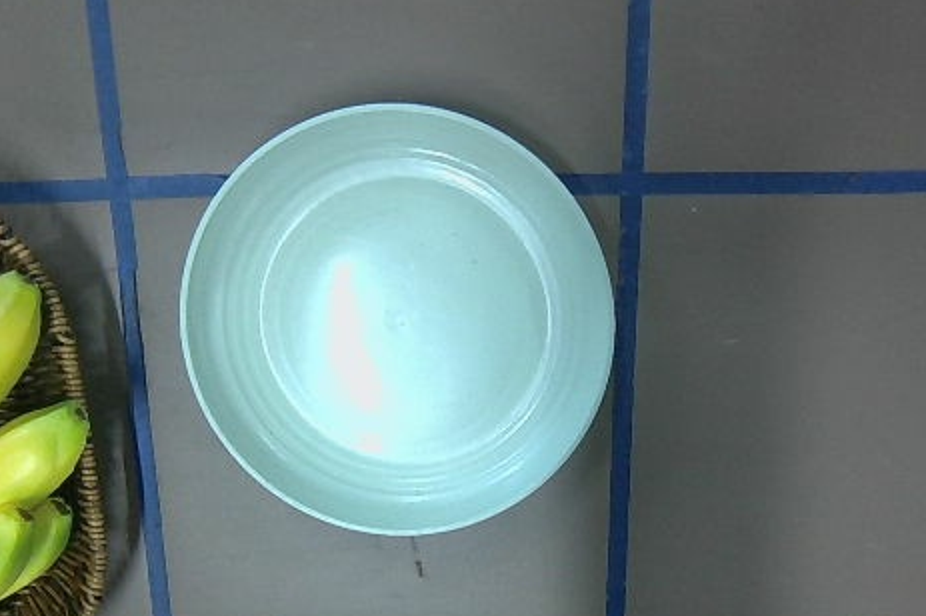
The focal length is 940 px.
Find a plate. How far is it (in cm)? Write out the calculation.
Position in the image: (399, 321)
Edges: (181, 319), (615, 319)
Apparent span = 615 - 181 = 434 px
True span: about 19.8 cm
Distance = focal length * true span / apparent span = 940 * 19.8 / 434 = 42.9 cm
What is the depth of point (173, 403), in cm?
46.5
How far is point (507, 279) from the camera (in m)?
0.437
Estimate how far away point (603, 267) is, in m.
0.418
